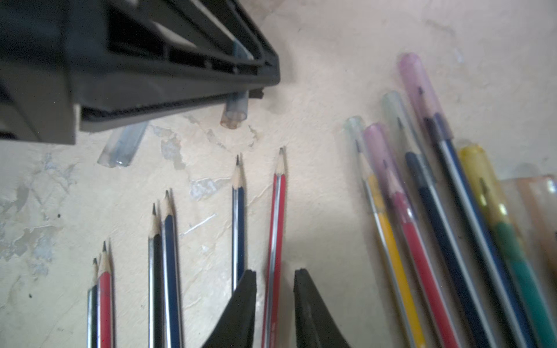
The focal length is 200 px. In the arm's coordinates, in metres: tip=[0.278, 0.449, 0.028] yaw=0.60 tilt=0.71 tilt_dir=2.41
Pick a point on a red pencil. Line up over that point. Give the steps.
Red pencil: pixel (279, 184)
Going straight down, the gripper lands at: (280, 279)
Gap right in the image ≈ 0.000 m
Gap up in the image ≈ 0.047 m
Image right, in the arm's axes = (cos(yaw), sin(yaw)) = (cos(0.60), sin(0.60)) = (0.825, 0.565)
Image up, in the arm's axes = (-sin(yaw), cos(yaw)) = (-0.565, 0.825)
Move = gap right × image right + gap up × image up = 0.000 × (0.825, 0.565) + 0.047 × (-0.565, 0.825) = (-0.027, 0.039) m
Goal = tip + move = (0.278, 0.449) + (-0.027, 0.039) = (0.251, 0.488) m
Distance to move = √((-0.027)² + 0.039²) = 0.047 m
Lined up to begin with (within 0.02 m)? 0.047 ≥ 0.02, so no
